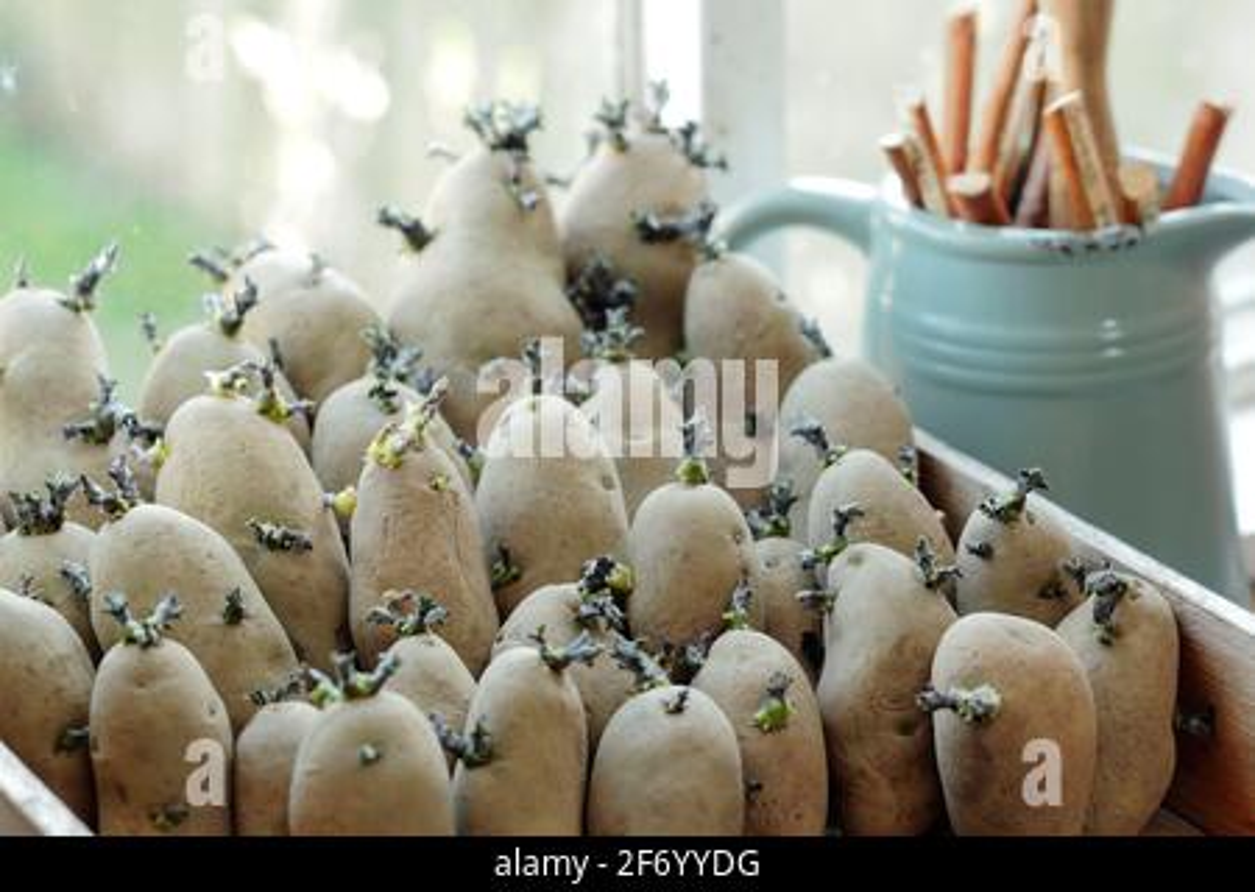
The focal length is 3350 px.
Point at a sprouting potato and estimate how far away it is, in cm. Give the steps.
Location: (483, 266)
Edges: (458, 436), (506, 104)
Size in pixels = √((506 - 458)² + (436 - 104)²) = 335 px
Real size ≈ 9.0 cm
Distance = focal length · real size / size in pixels = 3350 · 9.0 / 335 = 90.0 cm
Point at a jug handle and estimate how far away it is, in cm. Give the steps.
Location: (804, 210)
Edges: (720, 221), (874, 204)
Size in pixels = √((874 - 720)² + (221 - 204)²) = 155 px
Real size ≈ 4.5 cm
Distance = focal length · real size / size in pixels = 3350 · 4.5 / 155 = 97.3 cm
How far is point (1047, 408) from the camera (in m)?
0.93
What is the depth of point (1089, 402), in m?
0.93
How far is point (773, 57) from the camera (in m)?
1.05
